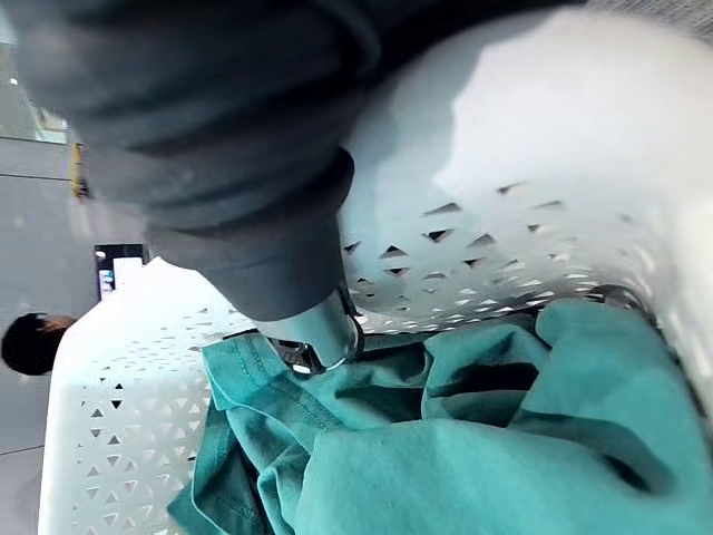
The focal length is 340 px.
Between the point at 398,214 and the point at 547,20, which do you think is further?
the point at 398,214

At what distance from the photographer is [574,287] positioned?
0.371 ft

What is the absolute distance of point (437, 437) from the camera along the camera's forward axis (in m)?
0.090

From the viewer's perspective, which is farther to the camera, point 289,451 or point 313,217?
point 289,451

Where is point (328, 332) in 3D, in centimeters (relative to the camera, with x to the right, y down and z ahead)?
(-0.5, 1.5, 9.4)

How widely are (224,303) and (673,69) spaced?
13.9 cm

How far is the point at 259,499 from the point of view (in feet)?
0.601

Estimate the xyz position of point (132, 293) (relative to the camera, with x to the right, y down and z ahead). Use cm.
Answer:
(-8.4, 0.5, 13.3)

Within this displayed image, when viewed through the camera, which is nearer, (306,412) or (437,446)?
(437,446)

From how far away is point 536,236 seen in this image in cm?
8.4

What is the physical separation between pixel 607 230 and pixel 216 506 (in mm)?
211

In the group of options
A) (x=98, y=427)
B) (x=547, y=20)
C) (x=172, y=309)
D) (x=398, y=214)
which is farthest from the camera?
(x=98, y=427)

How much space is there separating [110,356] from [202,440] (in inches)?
2.67

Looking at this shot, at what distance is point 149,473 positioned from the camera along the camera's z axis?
0.620ft

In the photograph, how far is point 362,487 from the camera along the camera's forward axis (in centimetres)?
9.6

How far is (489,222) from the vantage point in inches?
3.05

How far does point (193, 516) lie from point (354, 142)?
0.700 ft

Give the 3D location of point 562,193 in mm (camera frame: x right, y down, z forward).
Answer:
(44, -18, 69)

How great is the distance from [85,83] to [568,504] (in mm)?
108

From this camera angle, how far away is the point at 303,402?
164 millimetres

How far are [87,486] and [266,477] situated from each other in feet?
0.308

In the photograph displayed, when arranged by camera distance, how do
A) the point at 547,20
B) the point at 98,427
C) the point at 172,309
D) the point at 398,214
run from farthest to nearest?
1. the point at 98,427
2. the point at 172,309
3. the point at 398,214
4. the point at 547,20

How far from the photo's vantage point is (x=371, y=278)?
0.324 ft
